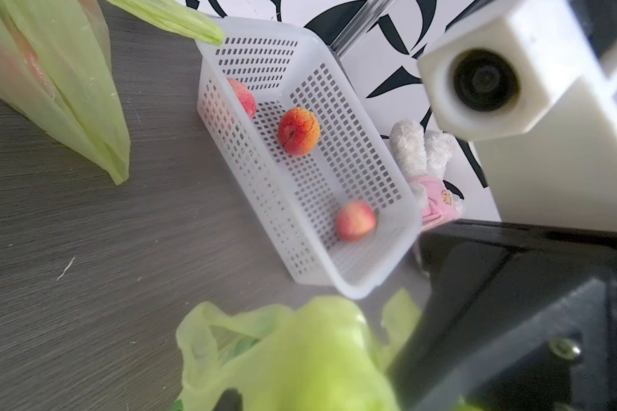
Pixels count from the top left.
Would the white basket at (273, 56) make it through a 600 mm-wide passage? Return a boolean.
true
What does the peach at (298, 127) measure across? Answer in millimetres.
65 mm
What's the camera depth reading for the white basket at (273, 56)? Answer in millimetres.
473 mm
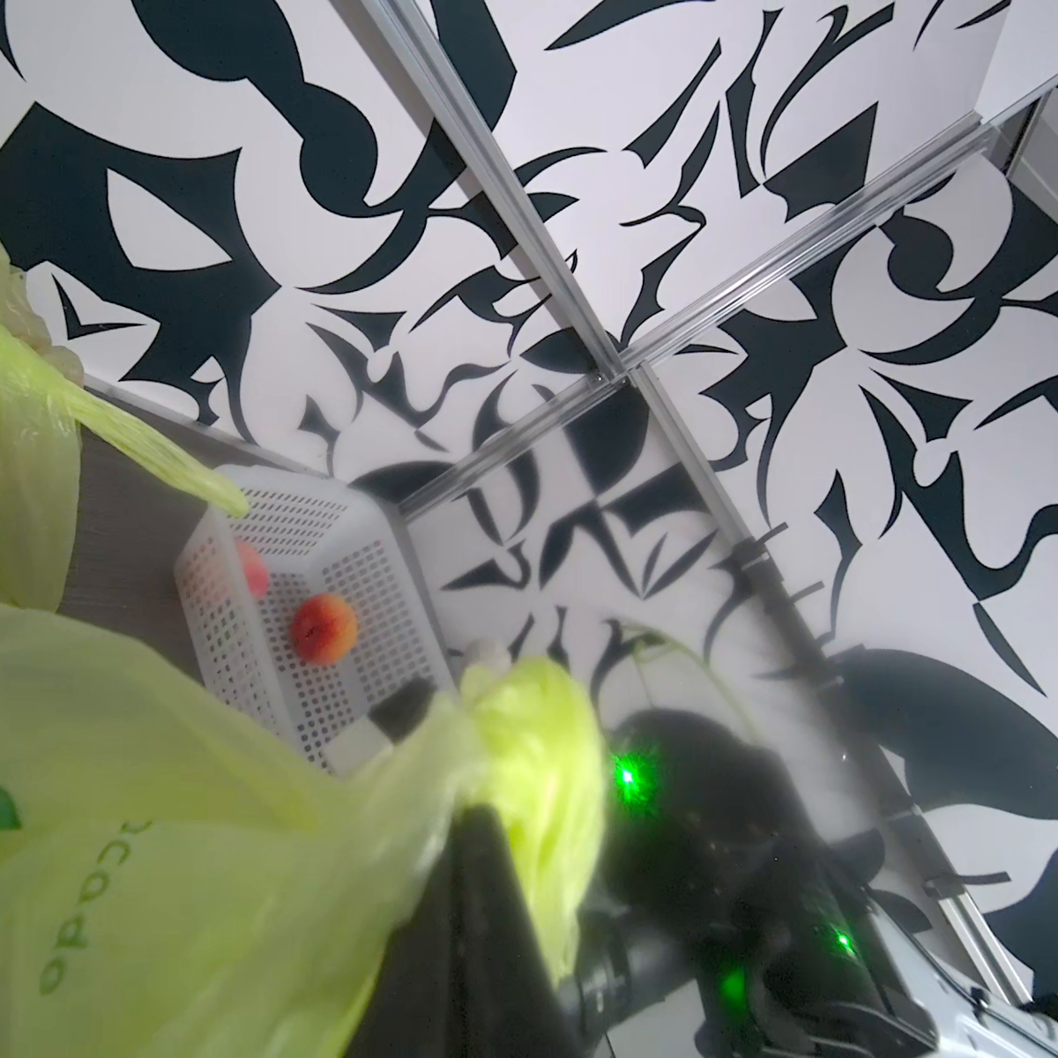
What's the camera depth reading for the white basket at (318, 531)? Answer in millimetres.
669 mm
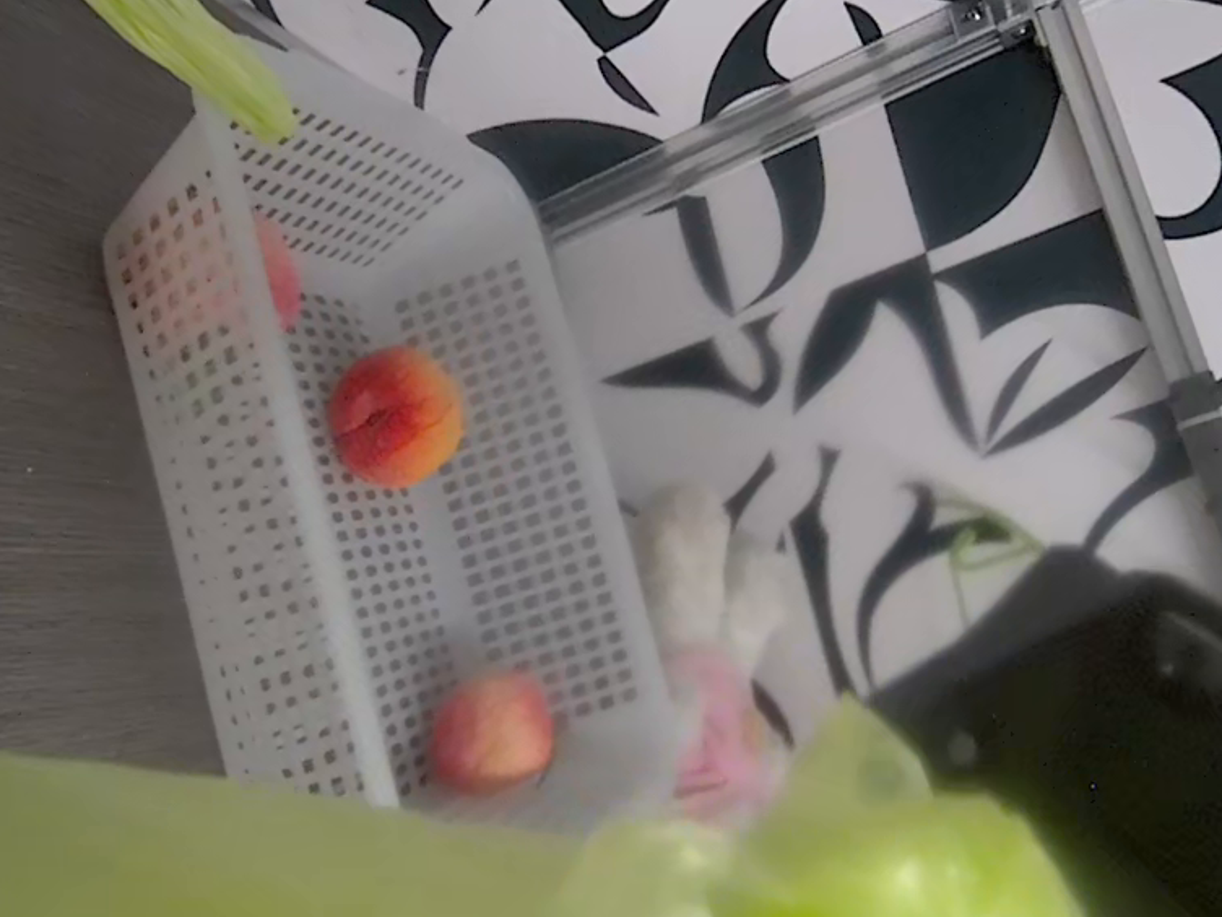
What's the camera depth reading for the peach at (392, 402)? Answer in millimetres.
555 mm
